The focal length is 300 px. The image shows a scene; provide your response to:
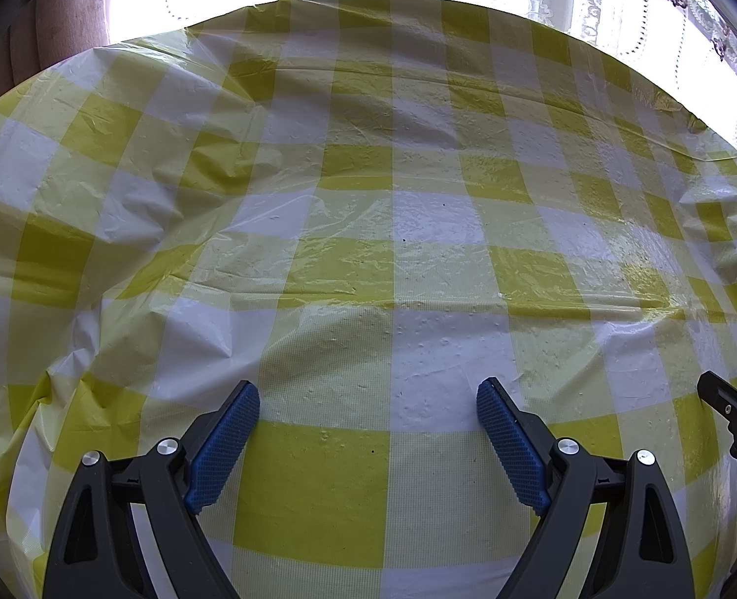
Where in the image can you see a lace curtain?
(686, 22)

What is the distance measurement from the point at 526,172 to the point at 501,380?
7.85 inches

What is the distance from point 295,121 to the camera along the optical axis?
0.234 meters

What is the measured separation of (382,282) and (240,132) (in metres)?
0.195

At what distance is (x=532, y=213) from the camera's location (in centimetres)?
20.0

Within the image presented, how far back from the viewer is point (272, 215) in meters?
0.192

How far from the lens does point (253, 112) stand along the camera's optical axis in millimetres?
231

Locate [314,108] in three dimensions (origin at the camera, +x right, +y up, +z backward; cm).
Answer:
(-4.9, 17.4, -23.4)

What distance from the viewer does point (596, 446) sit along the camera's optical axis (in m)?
0.098

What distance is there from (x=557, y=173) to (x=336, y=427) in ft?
0.912

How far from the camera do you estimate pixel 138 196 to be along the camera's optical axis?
0.167 m

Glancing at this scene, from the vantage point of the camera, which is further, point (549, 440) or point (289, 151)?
point (289, 151)

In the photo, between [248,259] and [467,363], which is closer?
[467,363]

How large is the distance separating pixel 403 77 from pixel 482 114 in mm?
85

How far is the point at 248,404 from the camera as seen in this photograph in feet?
0.343

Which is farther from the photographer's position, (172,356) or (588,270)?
(588,270)

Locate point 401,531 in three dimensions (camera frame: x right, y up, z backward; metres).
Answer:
(0.012, -0.084, -0.086)

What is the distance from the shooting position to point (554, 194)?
216 mm

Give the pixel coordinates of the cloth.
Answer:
[391,253]
